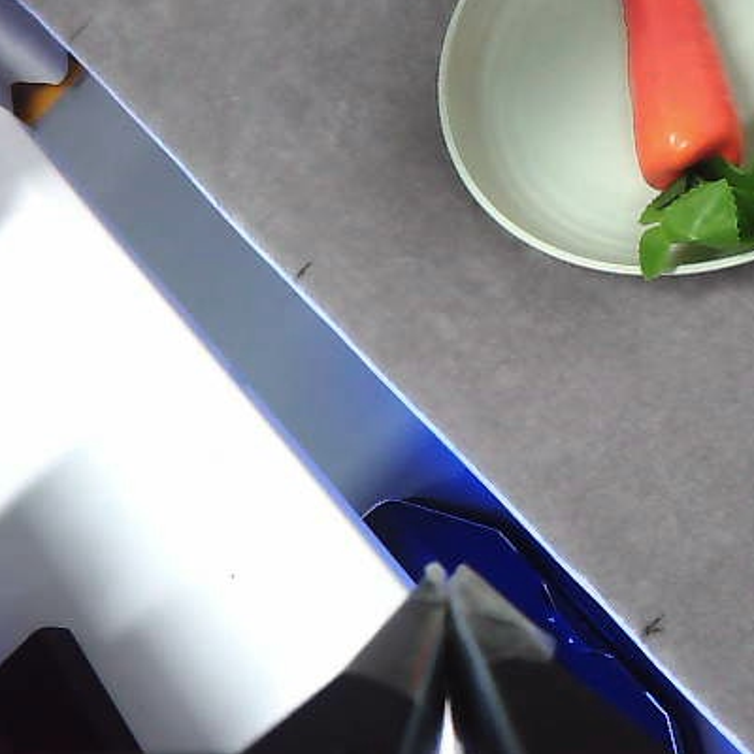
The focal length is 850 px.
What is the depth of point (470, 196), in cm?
37.3
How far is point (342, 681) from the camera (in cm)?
9.5
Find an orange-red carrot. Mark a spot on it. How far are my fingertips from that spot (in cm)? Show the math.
Where the fingertips would meet: at (449, 594), depth ≈ 13.4 cm
Orange-red carrot: at (685, 121), depth ≈ 30.7 cm
Ahead = object depth - fingertip depth = 30.7 - 13.4 = 17.3 cm
Right of the fingertips ≈ 8.4 cm
Down from the fingertips ≈ -13.7 cm
Total distance = √(ahead² + right² + down²) = √(17.3² + 8.4² + (-13.7)²) = 23.6 cm
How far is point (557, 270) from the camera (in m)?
0.352
